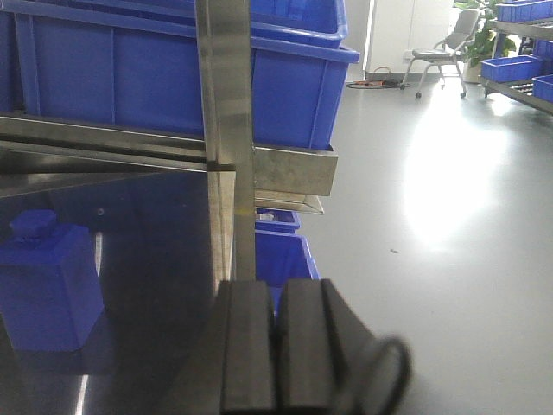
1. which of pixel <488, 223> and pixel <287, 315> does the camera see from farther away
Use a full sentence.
Out of pixel <488, 223> and pixel <287, 315>, the one further from the camera is pixel <488, 223>.
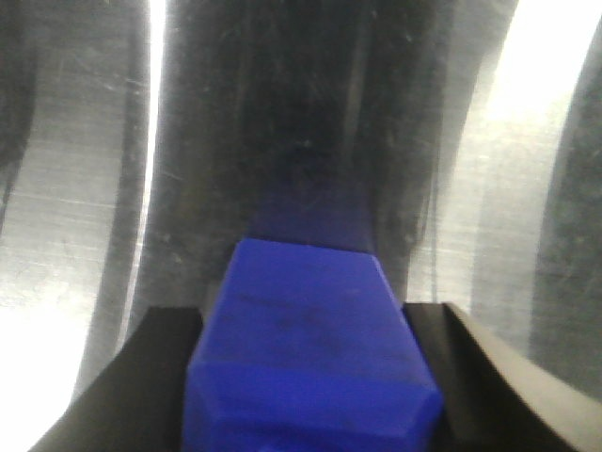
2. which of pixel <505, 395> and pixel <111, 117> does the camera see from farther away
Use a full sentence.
Out of pixel <505, 395> and pixel <111, 117>, the one further from the camera is pixel <111, 117>.
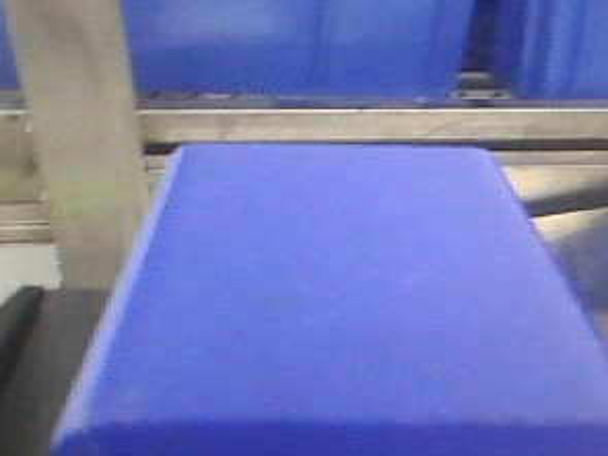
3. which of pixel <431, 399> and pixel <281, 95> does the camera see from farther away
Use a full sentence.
Out of pixel <431, 399> and pixel <281, 95>, the one further from the camera is pixel <281, 95>.
